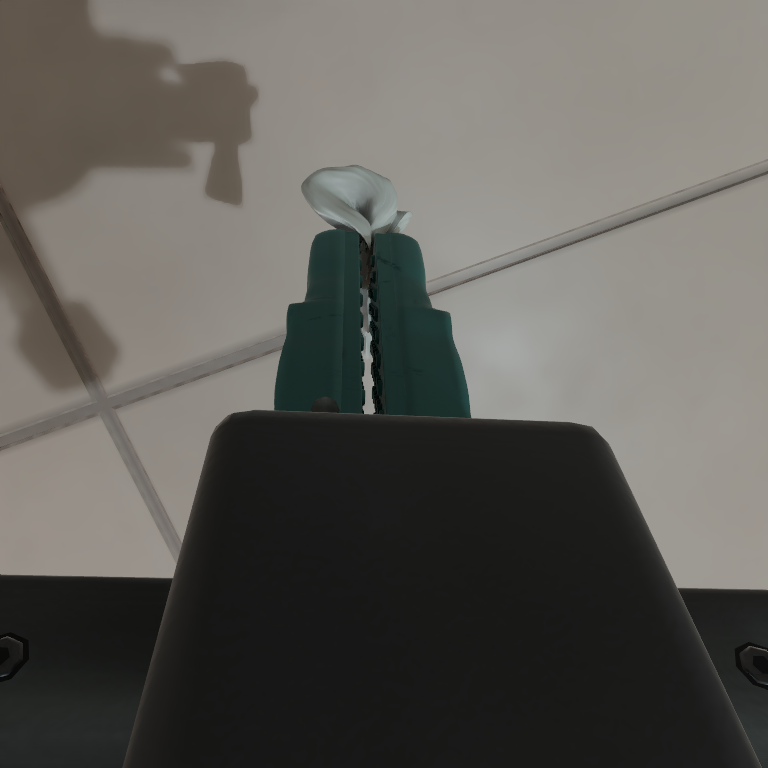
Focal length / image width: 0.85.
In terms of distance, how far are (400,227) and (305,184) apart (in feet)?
0.08

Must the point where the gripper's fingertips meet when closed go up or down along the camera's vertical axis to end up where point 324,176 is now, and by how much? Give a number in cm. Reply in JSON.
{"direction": "up", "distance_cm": 2.2}

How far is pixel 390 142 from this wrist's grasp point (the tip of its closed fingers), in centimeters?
12.3

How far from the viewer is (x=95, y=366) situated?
27.5 centimetres

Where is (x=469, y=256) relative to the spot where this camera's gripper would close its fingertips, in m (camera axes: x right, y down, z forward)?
(0.042, -0.025, 0.122)

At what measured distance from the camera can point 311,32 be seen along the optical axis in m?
0.25

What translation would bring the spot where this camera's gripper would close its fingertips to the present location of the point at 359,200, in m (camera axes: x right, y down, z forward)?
(-0.001, -0.016, 0.001)

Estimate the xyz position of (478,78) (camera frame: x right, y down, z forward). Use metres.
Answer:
(0.038, -0.123, 0.267)

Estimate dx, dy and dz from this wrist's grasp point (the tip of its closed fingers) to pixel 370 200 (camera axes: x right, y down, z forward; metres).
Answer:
(0.001, -0.015, -0.002)

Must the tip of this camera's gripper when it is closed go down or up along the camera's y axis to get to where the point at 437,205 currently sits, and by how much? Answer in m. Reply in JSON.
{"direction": "up", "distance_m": 0.045}

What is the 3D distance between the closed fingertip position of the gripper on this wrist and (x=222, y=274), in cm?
12.4

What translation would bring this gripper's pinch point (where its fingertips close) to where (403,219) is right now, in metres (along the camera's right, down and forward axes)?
(0.010, -0.011, 0.000)

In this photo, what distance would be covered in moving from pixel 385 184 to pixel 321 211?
0.02 m

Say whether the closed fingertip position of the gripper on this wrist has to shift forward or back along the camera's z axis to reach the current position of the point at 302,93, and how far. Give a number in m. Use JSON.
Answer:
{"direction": "forward", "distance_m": 0.092}

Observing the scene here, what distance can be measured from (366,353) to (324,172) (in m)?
0.05

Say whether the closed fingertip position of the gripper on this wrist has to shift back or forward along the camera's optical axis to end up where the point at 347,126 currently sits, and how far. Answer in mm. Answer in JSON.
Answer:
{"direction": "forward", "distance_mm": 98}

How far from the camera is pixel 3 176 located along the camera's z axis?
0.25 meters

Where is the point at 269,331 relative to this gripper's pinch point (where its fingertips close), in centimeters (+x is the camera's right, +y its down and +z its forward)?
(-4.4, 0.8, 11.7)

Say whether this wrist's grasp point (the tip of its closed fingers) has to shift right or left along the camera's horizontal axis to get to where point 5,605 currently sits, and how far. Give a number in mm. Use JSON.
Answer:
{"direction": "left", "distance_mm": 29}

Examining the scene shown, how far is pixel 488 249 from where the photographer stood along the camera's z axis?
11.37 inches
